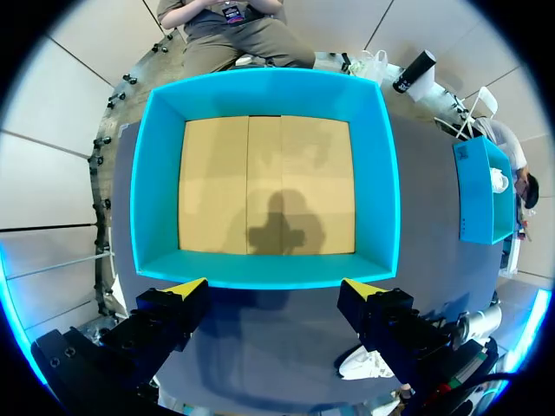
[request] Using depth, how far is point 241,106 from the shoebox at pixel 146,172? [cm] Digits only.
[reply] 20.6
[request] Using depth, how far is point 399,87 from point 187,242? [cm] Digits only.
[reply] 190.0
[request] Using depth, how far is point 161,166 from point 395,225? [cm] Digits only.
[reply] 37.9
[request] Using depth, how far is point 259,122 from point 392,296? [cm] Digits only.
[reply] 36.0
